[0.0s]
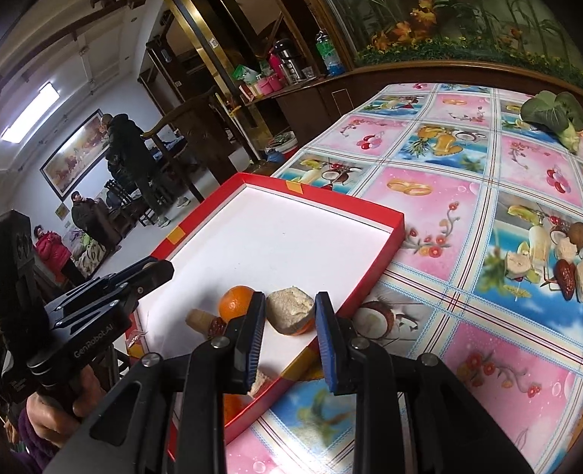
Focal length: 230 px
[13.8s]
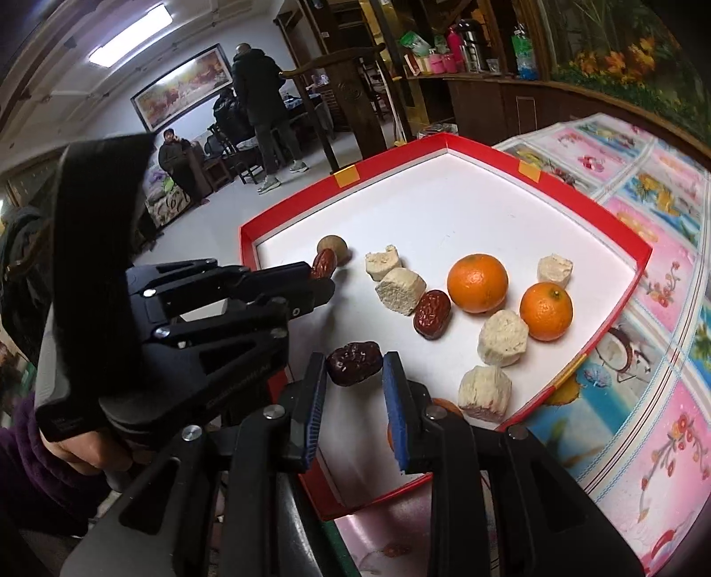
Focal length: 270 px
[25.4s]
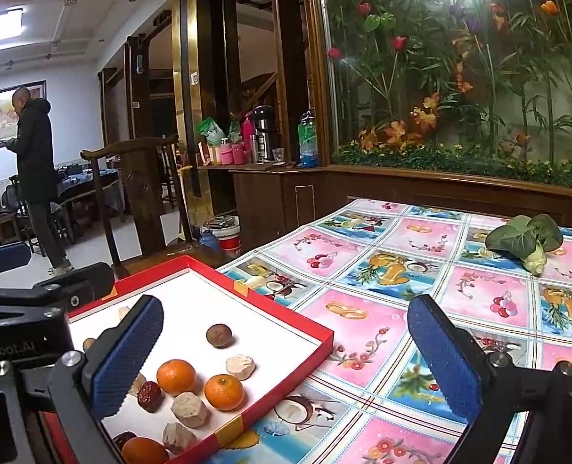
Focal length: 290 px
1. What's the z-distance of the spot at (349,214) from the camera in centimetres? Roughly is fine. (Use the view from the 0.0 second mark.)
Approx. 22 cm
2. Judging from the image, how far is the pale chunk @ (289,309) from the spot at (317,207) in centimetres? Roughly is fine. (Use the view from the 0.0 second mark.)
Approx. 16 cm
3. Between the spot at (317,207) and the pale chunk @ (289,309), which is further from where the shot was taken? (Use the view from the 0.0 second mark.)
The spot at (317,207)
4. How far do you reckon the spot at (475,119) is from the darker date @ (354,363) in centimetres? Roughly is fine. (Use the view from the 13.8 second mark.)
Approx. 163 cm
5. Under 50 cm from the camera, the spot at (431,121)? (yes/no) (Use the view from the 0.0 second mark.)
Yes
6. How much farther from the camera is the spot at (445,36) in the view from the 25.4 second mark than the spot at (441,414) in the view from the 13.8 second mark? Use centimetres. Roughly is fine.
86 cm
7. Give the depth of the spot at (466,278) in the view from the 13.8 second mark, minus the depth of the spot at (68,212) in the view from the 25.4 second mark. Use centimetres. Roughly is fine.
-255 cm
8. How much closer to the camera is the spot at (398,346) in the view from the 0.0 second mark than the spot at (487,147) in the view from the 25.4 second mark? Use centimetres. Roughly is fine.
90 cm
